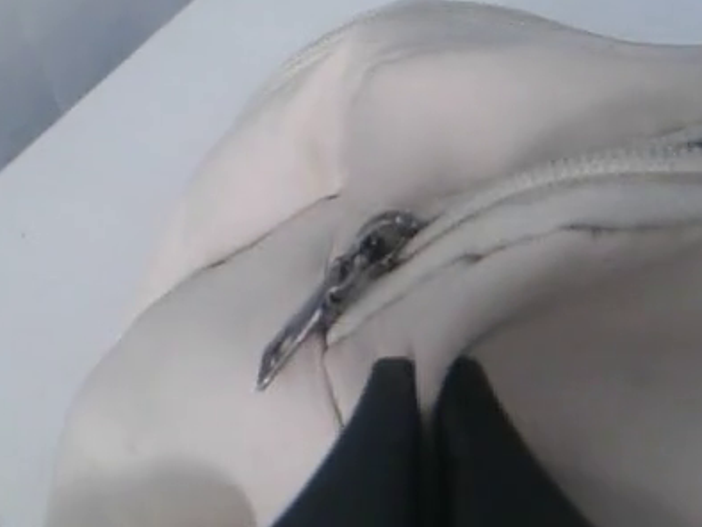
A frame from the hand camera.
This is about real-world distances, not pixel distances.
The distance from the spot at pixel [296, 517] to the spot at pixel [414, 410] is 2.3 cm.
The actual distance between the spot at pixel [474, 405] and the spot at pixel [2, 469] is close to 28.8 cm.
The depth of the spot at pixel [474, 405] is 10.1 cm.
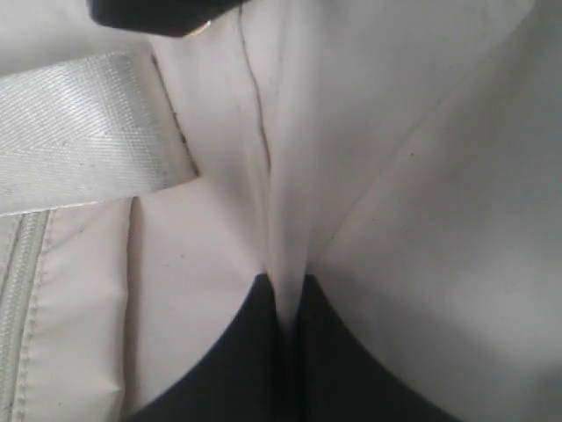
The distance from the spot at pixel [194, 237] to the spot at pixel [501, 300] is 10.1 cm.
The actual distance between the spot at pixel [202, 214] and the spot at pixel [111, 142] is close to 3.9 cm.
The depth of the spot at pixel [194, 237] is 15.0 cm.
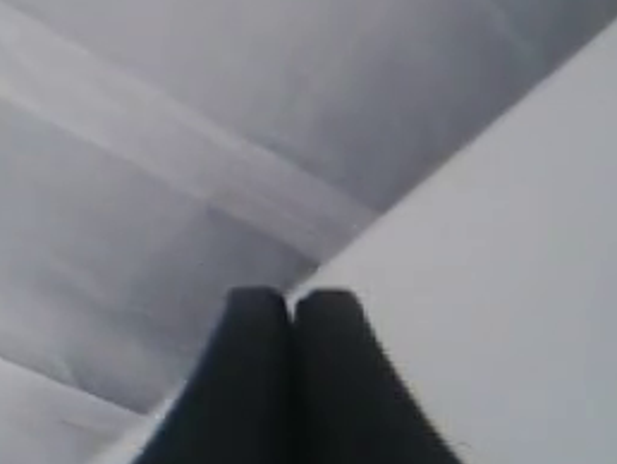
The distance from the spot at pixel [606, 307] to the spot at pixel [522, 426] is 6.6 cm.
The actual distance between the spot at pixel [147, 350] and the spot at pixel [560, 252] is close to 36.3 cm.
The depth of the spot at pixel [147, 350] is 85.6 cm.
